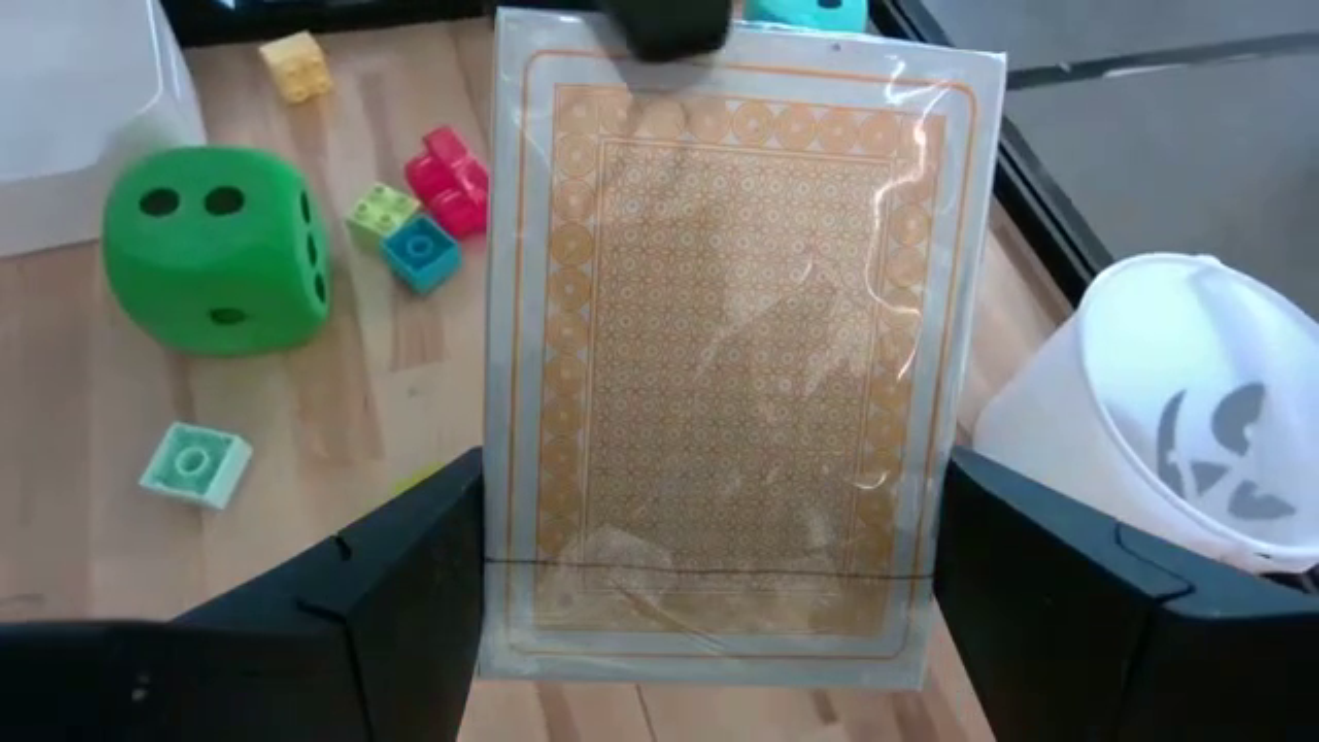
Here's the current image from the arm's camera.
If I tell a helper to swap the orange-backed card at (738,205) with the green brick at (386,207), in which direction would they carry the green brick at (386,207) across the image, left or right? -> right
If the orange-backed card at (738,205) drifted to the right in the image and the blue brick at (423,254) didn't move, would the two get closer horizontally? -> no
If the camera wanted to lean toward the blue brick at (423,254), which way would it lean, right or left? -> left
Advising a photographer using on-camera flash on two matching objects: which risks being overexposed, the blue brick at (423,254) or the orange-backed card at (738,205)? -> the orange-backed card
